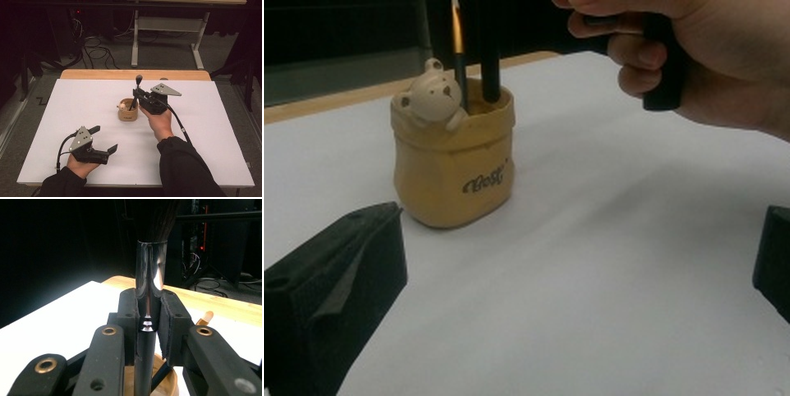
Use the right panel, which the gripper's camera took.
Q: Depth of the spot at x=777, y=373 from the viewer? [millimeters]
A: 170
Q: How far back from the lens is the spot at x=726, y=294? [millimeters]
A: 209
Q: How far are the thin wooden-tipped stick near x=460, y=40 and the holder near x=452, y=165 from each other? [millimeters]
A: 99
Q: Is the holder near x=452, y=165 out past 400mm from the camera? Answer yes or no.
A: No.
Q: Now find how far the spot at x=402, y=309 is from the spot at x=726, y=294. [millimeters]
A: 188
